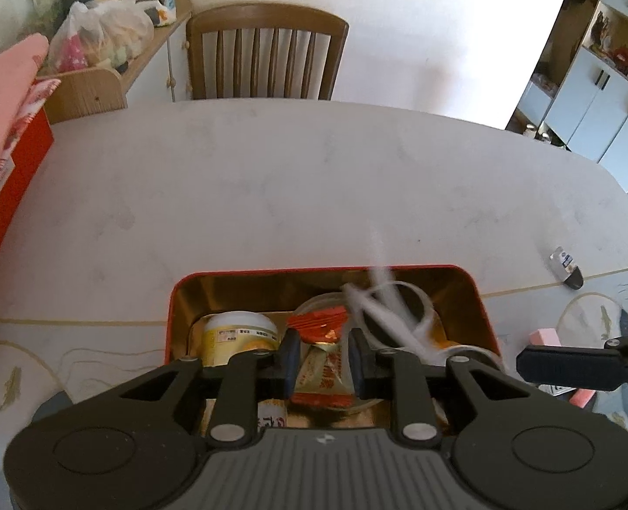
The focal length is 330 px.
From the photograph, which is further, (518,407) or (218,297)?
(218,297)

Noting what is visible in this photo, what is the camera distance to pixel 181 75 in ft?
2.308

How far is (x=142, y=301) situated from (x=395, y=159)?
29.8 centimetres

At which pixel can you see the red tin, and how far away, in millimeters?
(476, 301), 185 millimeters

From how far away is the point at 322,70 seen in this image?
873mm

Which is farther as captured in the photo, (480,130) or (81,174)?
(480,130)

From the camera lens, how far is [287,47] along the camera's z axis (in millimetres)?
826

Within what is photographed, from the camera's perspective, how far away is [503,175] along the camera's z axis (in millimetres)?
379

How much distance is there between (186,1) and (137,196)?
79.5 cm

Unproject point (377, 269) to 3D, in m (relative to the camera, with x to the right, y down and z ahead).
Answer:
(0.037, 0.008, 0.187)

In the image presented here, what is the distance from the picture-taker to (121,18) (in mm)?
366

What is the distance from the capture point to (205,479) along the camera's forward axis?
0.143 feet

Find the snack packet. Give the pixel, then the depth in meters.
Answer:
[323, 371], 0.143 meters

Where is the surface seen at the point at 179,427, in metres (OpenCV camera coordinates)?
(-0.028, 0.036, 0.058)

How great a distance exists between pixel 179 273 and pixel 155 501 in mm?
218

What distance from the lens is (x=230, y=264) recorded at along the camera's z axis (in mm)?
249

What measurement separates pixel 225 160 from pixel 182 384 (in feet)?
0.920

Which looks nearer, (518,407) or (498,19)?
(518,407)

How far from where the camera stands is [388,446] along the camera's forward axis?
5.3 centimetres
